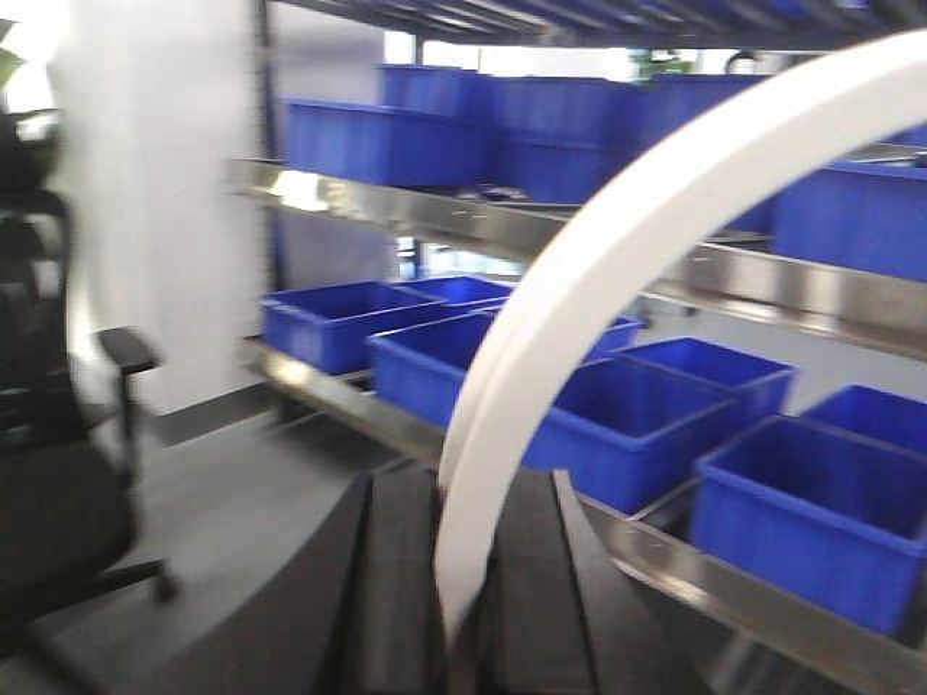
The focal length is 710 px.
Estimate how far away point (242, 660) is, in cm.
6.7
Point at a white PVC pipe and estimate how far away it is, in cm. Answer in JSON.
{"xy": [609, 238], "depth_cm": 8.0}
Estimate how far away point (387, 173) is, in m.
1.57
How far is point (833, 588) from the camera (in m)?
1.13
